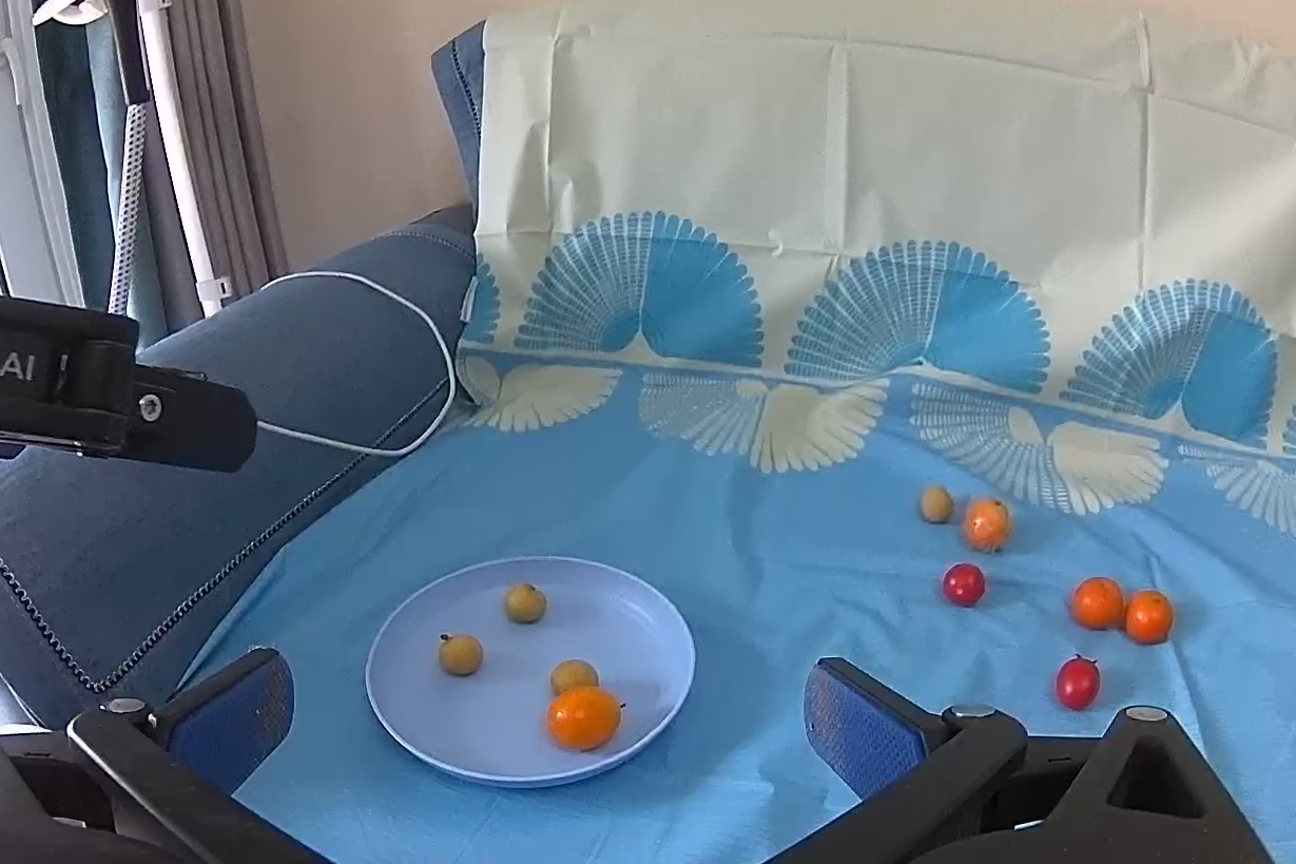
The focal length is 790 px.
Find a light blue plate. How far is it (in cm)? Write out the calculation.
Location: (654, 622)
Opposite edges: (364, 672), (694, 672)
Size in pixels = 694 - 364 = 330 px
Actual size ≈ 19.4 cm
Distance = focal length · actual size / size in pixels = 790 · 19.4 / 330 = 46.4 cm
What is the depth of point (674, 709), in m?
0.412
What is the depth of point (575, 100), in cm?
75.8
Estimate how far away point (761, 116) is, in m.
0.697
